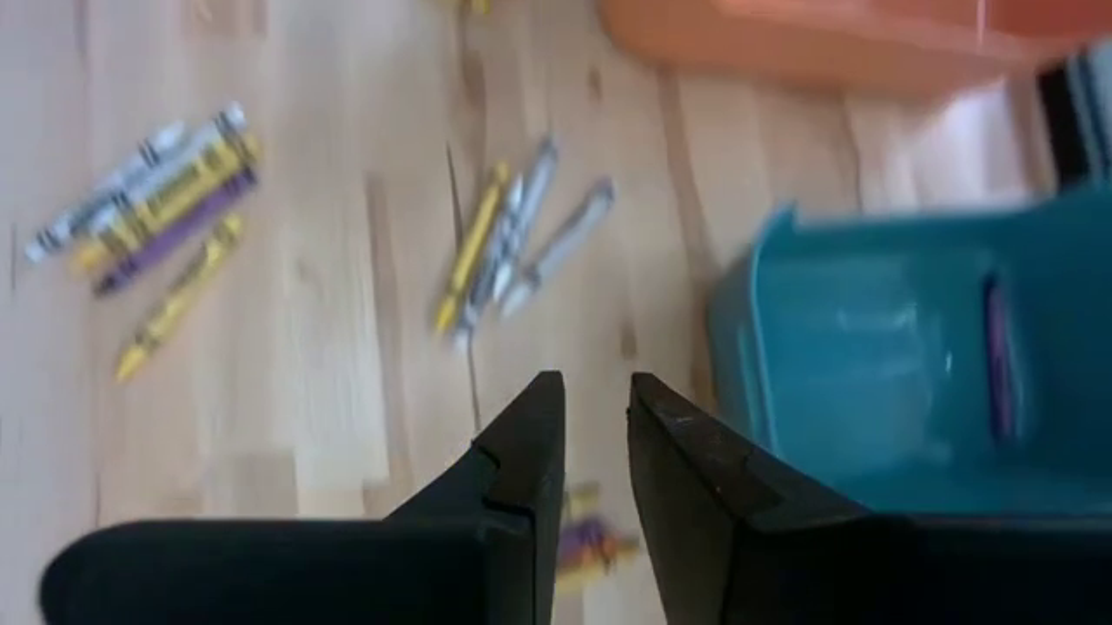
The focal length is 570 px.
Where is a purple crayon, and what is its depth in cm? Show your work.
Location: (240, 183)
Edge pixels: (97, 294), (254, 174)
Span in pixels = sqrt((254 - 97)**2 + (294 - 174)**2) = 198 px
True span ~ 9.3 cm
Distance = focal length * true span / span in pixels = 570 * 9.3 / 198 = 26.8 cm
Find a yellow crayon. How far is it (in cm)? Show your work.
Location: (160, 323)
Edge pixels: (117, 381), (241, 217)
Span in pixels = sqrt((241 - 117)**2 + (381 - 217)**2) = 206 px
True span ~ 9.5 cm
Distance = focal length * true span / span in pixels = 570 * 9.5 / 206 = 26.3 cm
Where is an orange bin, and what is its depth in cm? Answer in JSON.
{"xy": [893, 46], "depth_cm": 26.2}
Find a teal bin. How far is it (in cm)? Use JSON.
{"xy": [913, 328], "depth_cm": 31.3}
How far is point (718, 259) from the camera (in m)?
0.31
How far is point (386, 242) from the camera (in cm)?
28.8
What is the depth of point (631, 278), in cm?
30.1
